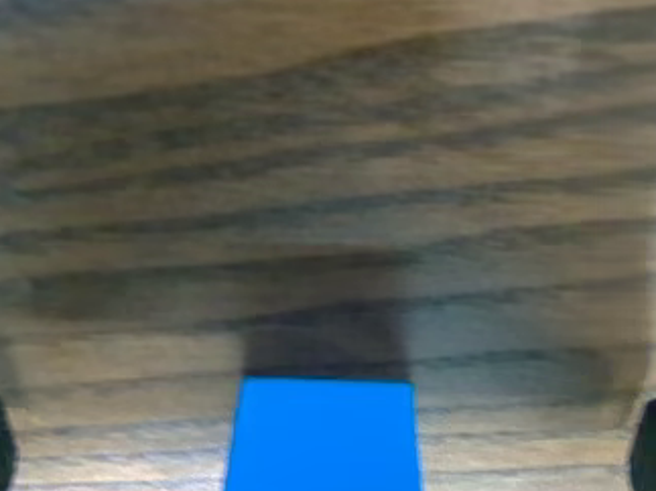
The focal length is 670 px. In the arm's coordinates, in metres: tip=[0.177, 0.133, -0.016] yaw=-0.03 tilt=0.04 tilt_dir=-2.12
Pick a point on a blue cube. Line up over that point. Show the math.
Blue cube: pixel (323, 477)
Where the gripper would land: (319, 432)
Offset right in the picture ≈ 0.001 m
Offset up in the picture ≈ 0.006 m, after correcting for the viewing angle (in raw pixels, the point is below the landing spot)
Picture right, in the arm's axes = (cos(yaw), sin(yaw)) = (cos(-0.03), sin(-0.03)) = (1.000, -0.030)
Picture up, in the arm's axes = (-sin(yaw), cos(yaw)) = (0.030, 1.000)
Move = offset right × picture right + offset up × picture up = 0.001 × (1.000, -0.030) + 0.006 × (0.030, 1.000) = (0.001, 0.006) m
New position = tip + move = (0.177, 0.133) + (0.001, 0.006) = (0.178, 0.139) m
Length of the move = √(0.001² + 0.006²) = 0.006 m
Lined up to begin with (within 0.02 m)? 0.006 < 0.02, so yes
